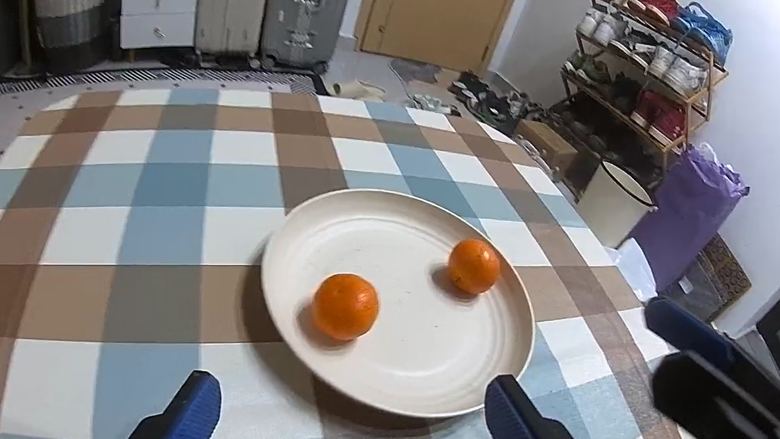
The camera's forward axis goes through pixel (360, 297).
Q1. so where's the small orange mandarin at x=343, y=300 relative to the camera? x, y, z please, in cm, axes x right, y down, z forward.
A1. [-0.5, 1.7, 22.8]

